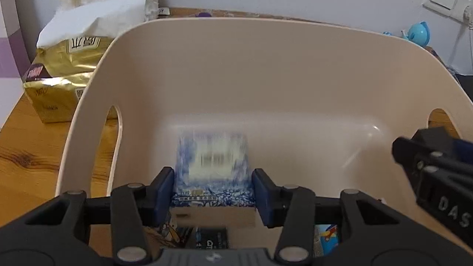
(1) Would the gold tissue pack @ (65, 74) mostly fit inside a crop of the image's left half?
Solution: yes
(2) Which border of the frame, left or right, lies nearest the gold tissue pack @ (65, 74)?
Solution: left
